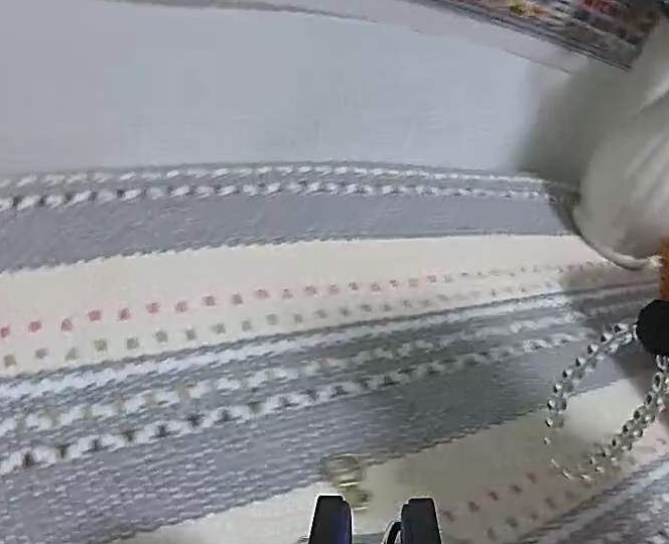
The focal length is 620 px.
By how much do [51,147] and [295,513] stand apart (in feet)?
0.676

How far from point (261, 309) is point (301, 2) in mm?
156

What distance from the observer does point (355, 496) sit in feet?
0.720

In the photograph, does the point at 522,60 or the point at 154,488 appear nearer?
the point at 154,488

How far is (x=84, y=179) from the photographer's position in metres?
0.287

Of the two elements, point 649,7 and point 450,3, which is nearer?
point 450,3

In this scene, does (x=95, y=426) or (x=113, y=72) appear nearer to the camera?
(x=95, y=426)

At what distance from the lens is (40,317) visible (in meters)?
0.230

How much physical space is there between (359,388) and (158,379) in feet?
0.279

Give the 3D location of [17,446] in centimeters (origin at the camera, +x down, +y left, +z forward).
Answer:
(5.7, 11.1, 19.0)

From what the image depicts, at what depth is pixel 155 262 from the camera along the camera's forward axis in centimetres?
27.2

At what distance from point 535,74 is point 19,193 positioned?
337 mm

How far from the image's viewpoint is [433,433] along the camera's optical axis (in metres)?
0.256

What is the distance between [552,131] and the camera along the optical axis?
461 mm

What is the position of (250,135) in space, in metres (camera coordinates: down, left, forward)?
(-0.076, 0.047, 0.337)

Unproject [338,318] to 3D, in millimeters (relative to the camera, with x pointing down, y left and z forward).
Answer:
(22, -2, 290)

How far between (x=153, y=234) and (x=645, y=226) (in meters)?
0.333

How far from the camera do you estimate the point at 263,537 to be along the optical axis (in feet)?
0.642

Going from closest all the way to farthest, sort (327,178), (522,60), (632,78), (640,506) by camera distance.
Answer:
(640,506) < (327,178) < (522,60) < (632,78)

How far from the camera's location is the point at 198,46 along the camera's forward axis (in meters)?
0.287

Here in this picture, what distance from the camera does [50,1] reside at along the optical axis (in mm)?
233

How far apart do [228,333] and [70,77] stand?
0.142 m

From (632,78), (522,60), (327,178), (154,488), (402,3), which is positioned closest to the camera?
(154,488)
